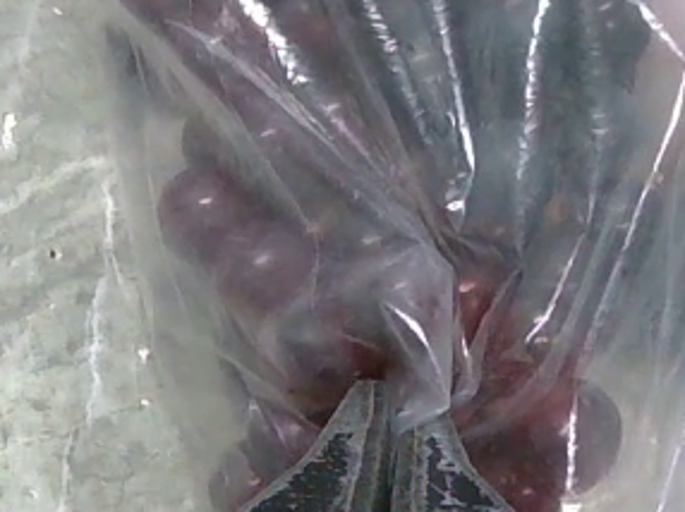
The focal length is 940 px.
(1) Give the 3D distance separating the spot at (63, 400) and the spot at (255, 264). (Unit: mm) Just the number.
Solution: 48
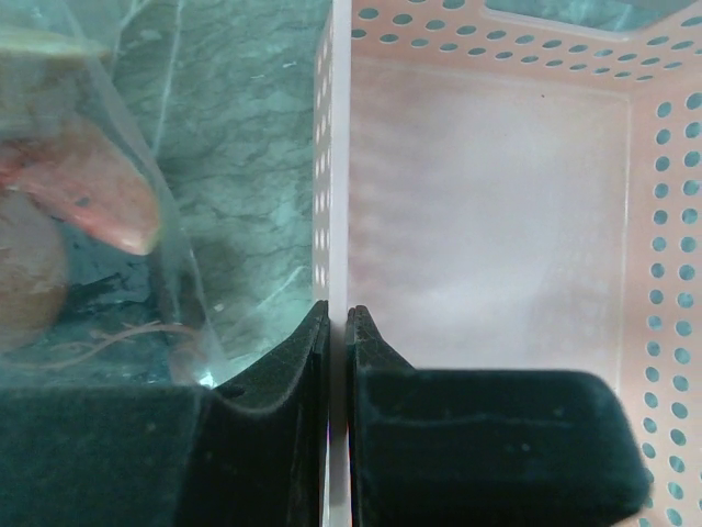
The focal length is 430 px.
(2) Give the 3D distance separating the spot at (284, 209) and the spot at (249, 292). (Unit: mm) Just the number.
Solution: 46
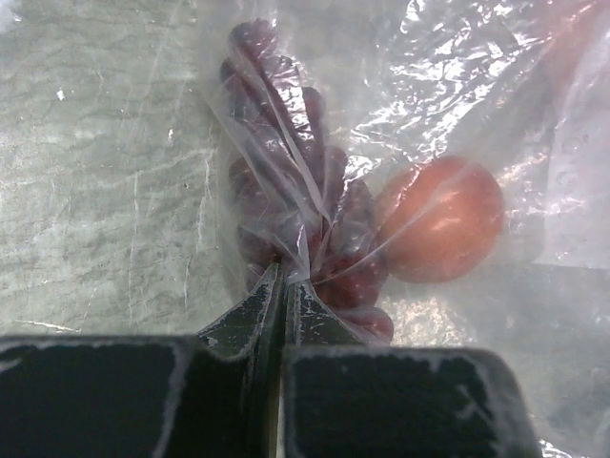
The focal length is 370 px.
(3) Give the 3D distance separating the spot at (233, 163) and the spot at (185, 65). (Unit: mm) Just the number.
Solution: 57
